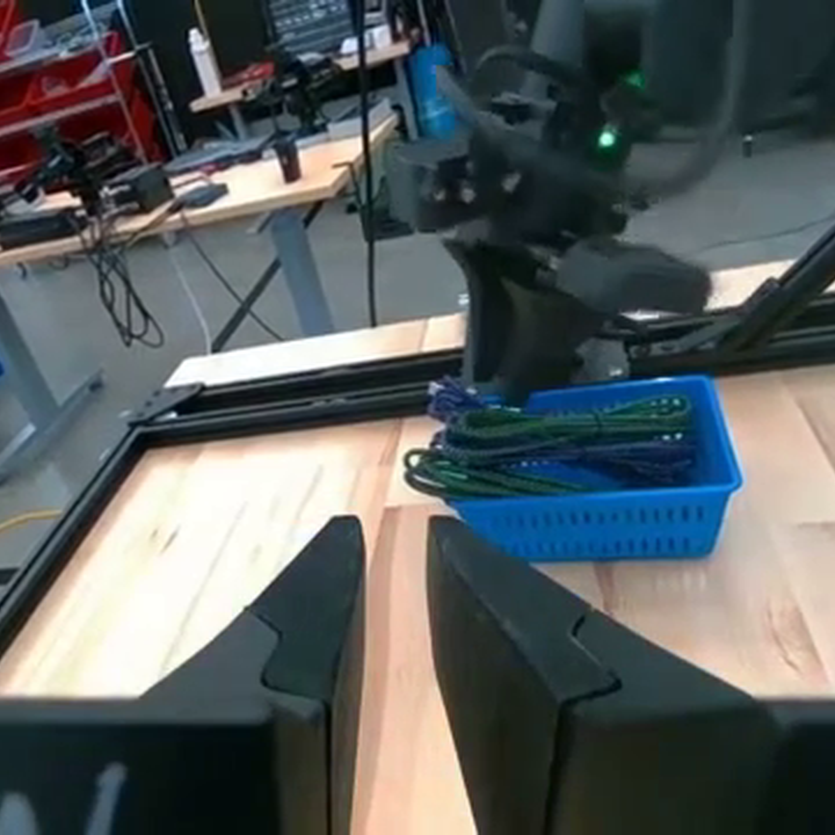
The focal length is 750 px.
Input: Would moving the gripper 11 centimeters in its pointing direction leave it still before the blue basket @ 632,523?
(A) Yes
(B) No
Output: (A)
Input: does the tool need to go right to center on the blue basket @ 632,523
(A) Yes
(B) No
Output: (A)
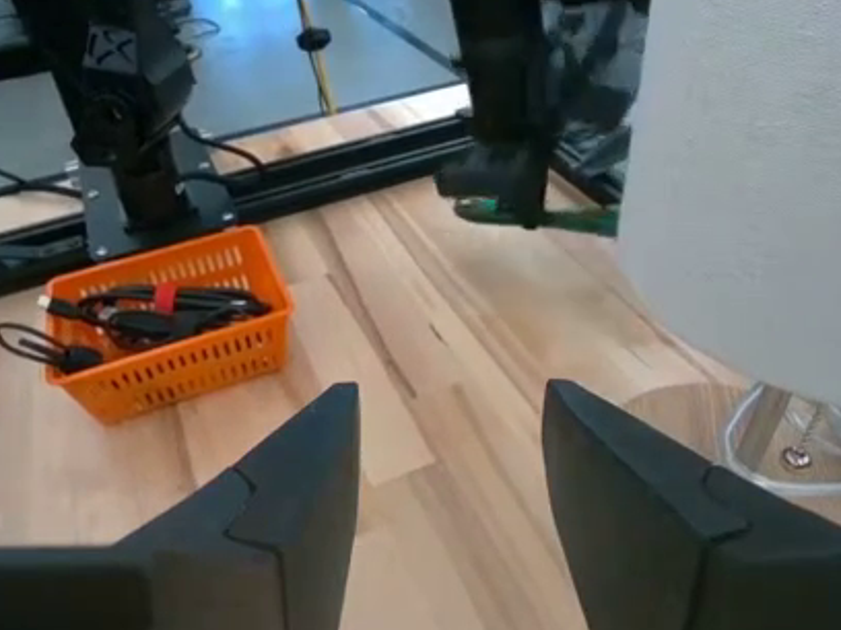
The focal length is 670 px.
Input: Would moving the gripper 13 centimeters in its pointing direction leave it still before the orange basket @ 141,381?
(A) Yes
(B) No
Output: (A)
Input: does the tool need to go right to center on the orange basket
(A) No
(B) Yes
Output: (A)
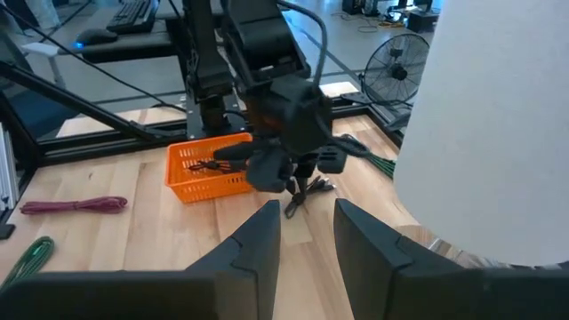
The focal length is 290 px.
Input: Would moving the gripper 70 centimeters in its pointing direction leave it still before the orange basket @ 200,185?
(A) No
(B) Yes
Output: (A)
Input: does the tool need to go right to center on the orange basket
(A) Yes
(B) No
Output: (B)
